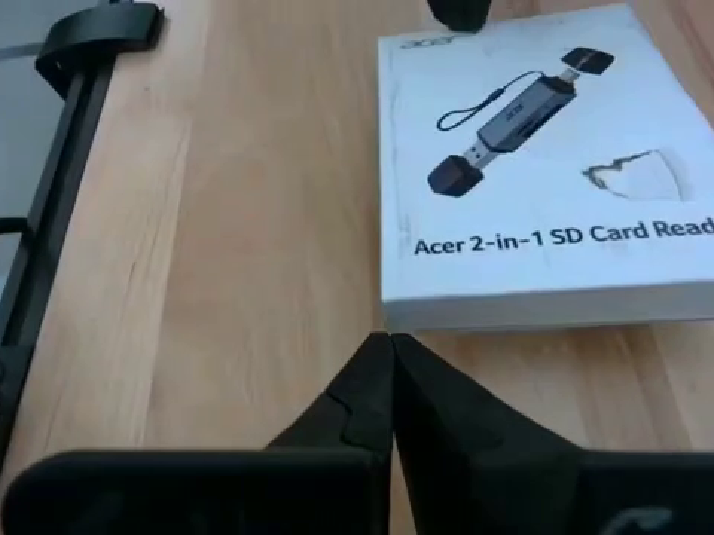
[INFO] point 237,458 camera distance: 34 mm
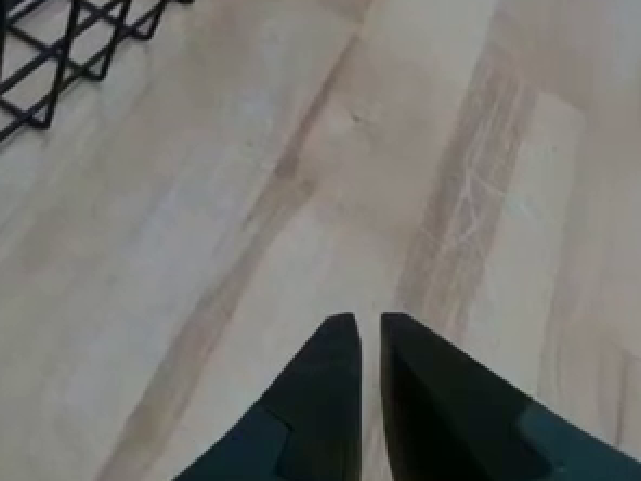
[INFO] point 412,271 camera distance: 205 mm
